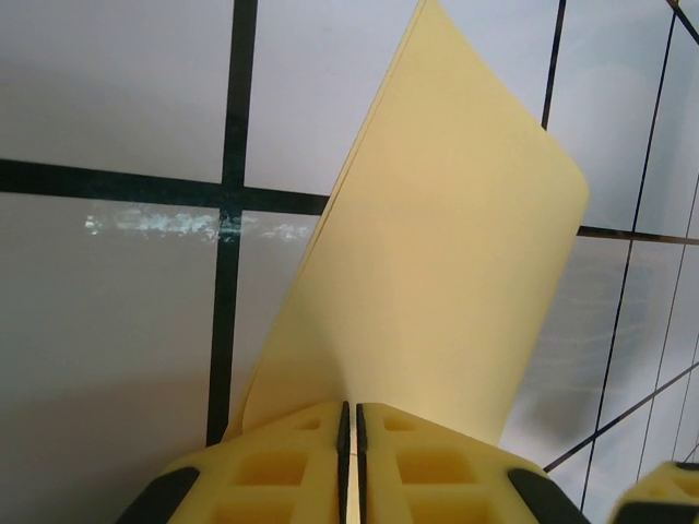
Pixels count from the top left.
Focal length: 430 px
Range to the surface at 561,46 (centimetres)? Just the number.
=> 13.0
Range to the surface at 559,110 (centimetres)? Just the number.
=> 13.6
Range to the surface at 327,119 (centimetres)? Just the number.
=> 8.1
Range to the surface at 336,343 (centimetres)? Just the number.
=> 9.2
Range to the surface at 673,82 (centimetres)? Just the number.
=> 20.1
Range to the surface at 673,201 (centimetres)? Just the number.
=> 23.3
